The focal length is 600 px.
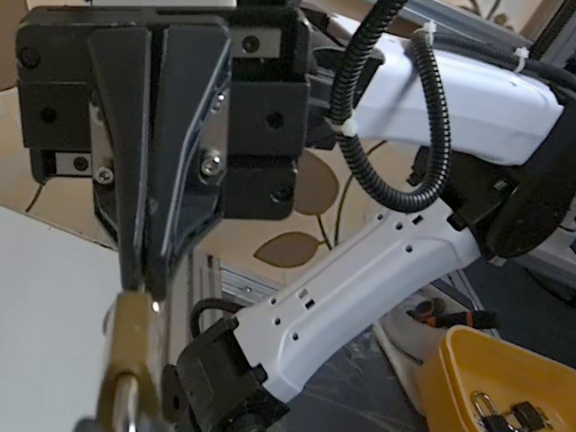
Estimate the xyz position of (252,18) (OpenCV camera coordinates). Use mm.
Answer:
(-12, -63, 200)

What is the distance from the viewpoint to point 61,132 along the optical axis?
201 millimetres

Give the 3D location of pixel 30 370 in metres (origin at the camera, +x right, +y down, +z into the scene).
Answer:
(-0.254, 0.144, 0.570)

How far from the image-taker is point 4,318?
0.593 meters

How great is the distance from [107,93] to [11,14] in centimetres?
60.8

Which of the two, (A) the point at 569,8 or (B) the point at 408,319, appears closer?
(A) the point at 569,8

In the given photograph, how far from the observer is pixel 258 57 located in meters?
0.205

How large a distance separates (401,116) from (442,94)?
27 mm

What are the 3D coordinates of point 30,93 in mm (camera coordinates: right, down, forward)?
(-89, -39, 189)

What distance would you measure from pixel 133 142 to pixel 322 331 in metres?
0.380

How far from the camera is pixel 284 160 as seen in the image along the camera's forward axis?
0.729ft

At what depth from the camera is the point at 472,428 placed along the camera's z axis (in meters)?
0.752

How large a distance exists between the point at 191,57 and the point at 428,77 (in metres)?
0.234

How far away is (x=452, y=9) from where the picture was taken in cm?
71.0

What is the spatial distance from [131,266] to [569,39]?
716mm

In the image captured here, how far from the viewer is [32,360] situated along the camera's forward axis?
0.577 m

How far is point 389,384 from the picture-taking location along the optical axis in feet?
2.823

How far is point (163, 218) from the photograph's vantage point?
13.9 cm

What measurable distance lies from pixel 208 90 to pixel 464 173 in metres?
0.382
